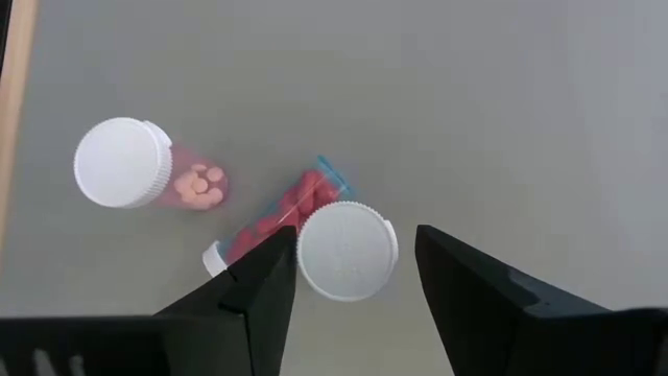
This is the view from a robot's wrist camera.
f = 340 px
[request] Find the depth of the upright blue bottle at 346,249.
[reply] 87 millimetres.
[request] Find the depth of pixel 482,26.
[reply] 155 millimetres.
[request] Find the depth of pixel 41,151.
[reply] 163 millimetres.
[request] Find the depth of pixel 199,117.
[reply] 159 millimetres.
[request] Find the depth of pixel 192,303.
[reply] 62 millimetres.
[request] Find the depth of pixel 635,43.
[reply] 149 millimetres.
